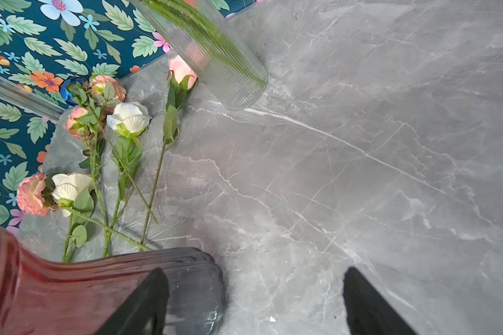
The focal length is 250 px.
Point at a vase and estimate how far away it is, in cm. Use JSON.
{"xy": [185, 18], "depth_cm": 27.5}
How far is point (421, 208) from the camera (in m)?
0.229
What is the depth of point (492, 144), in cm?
22.1
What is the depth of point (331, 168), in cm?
28.4
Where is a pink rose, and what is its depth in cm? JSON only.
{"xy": [29, 197], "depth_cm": 49.1}
